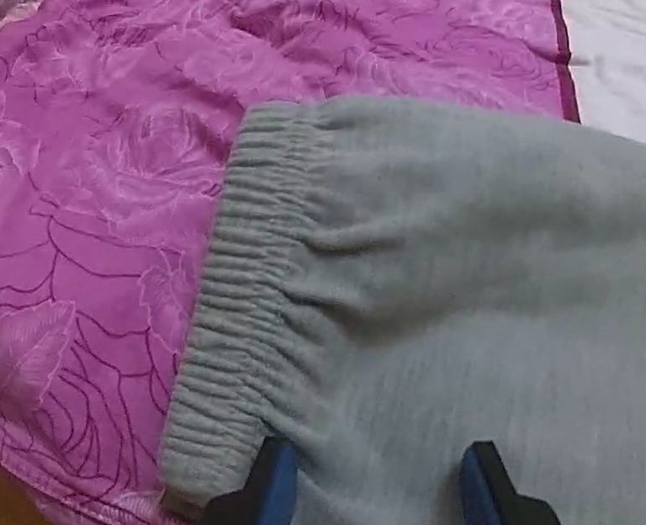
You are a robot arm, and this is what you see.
pixel of the bright purple rose-patterned cover ... 59,184
dist the spot at 214,380 to the spot at 447,123 ... 101 mm.
pixel of the grey pants ... 564,319
